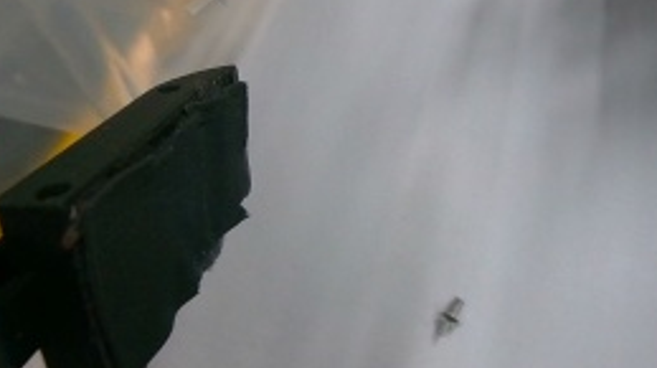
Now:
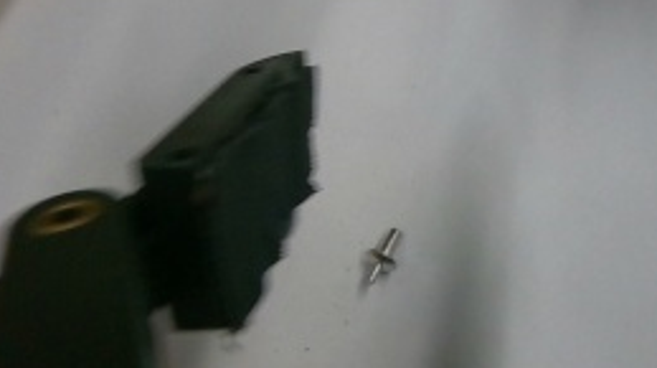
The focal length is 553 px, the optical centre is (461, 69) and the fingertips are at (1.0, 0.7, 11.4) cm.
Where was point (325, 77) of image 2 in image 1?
[412, 186]
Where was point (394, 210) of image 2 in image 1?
[457, 284]
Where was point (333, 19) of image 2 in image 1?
[417, 142]
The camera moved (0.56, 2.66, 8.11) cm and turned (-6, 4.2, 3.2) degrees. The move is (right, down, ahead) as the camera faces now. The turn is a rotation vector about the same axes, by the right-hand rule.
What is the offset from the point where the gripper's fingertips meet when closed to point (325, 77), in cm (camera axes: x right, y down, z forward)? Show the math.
In image 1: (412, 186)
Lens distortion: small
With the camera's turn undone = (412, 186) rotated by (6, -4.2, -3.2) degrees = (377, 131)
Shift in y = 131 − 77 = 54 px
Pixels from centre = 131 − 69 = 62 px
Depth = (focal length × move down − pixels from centre × move ahead) ÷ shift = (553 × 2.66 − 62 × 8.11) ÷ 54 = (1470.98 − 502.82) ÷ 54 = 968.16 ÷ 54 = 17.9 cm
Right of the camera = (x − centre x) × depth ÷ focal length = (325 − 461) × 17.9 ÷ 553 = -4.4 cm
Down from the camera = (y − centre y) × depth ÷ focal length = (77 − 69) × 17.9 ÷ 553 = 0.3 cm
Offset = (right, down, depth) − fingertips = (-4.4, 0.3, 17.9) − (1.0, 0.7, 11.4) = (-5.4, -0.4, 6.5) cm
Would closing now pinch that exact spot? no
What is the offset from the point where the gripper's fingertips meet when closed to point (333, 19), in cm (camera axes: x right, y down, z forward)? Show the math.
In image 1: (417, 142)
Lens distortion: small
With the camera's turn undone = (417, 142) rotated by (6, -4.2, -3.2) degrees = (379, 88)
Shift in y = 88 − 19 = 69 px
Pixels from centre = 88 − 69 = 19 px
Depth = (focal length × move down − pixels from centre × move ahead) ÷ shift = (553 × 2.66 − 19 × 8.11) ÷ 69 = (1470.98 − 154.09) ÷ 69 = 1316.89 ÷ 69 = 19.1 cm
Right of the camera = (x − centre x) × depth ÷ focal length = (333 − 461) × 19.1 ÷ 553 = -4.4 cm
Down from the camera = (y − centre y) × depth ÷ focal length = (19 − 69) × 19.1 ÷ 553 = -1.7 cm
Offset = (right, down, depth) − fingertips = (-4.4, -1.7, 19.1) − (1.0, 0.7, 11.4) = (-5.4, -2.4, 7.7) cm
Would closing now pinch that exact spot? no
